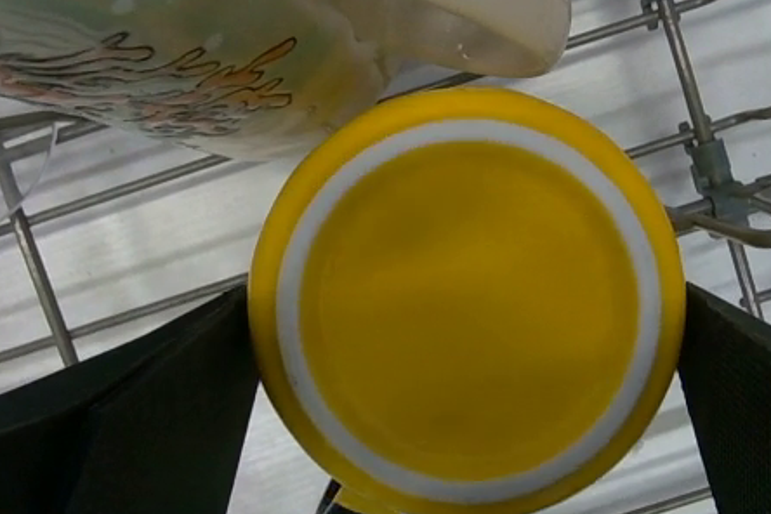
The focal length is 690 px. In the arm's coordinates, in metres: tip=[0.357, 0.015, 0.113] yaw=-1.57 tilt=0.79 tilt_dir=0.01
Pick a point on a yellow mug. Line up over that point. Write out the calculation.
Yellow mug: pixel (466, 285)
Going straight down, the gripper lands at: (464, 282)
Offset right in the picture ~ 0.001 m
Offset up in the picture ~ 0.005 m
Picture right, in the arm's axes = (cos(yaw), sin(yaw)) = (cos(-1.57), sin(-1.57)) = (0.001, -1.000)
Picture up, in the arm's axes = (-sin(yaw), cos(yaw)) = (1.000, 0.001)
Move = offset right * picture right + offset up * picture up = 0.001 * (0.001, -1.000) + 0.005 * (1.000, 0.001) = (0.005, -0.001) m
Goal = tip + move = (0.357, 0.015) + (0.005, -0.001) = (0.362, 0.014) m
Length of the move = sqrt(0.005**2 + (-0.001)**2) = 0.005 m
Lined up already (within 0.02 m)? 0.005 < 0.02, so yes
